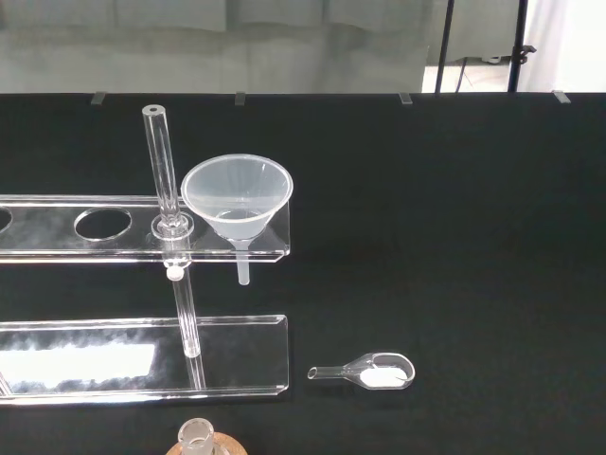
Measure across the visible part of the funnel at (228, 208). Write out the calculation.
Physical span ~ 7.4 cm
Edge pixels: (181, 186), (264, 226)
Span in pixels = sqrt((264 - 181)**2 + (226 - 186)**2) = 92 px
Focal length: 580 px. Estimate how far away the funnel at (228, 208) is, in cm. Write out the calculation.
Depth = focal length * physical span / span in pixels = 580 * 7.4 / 92 = 46.7 cm
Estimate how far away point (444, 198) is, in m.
0.811
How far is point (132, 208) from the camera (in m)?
0.494
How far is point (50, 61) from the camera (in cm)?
120.8
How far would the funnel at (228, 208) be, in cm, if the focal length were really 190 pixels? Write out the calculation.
Depth = focal length * physical span / span in pixels = 190 * 7.4 / 92 = 15.3 cm
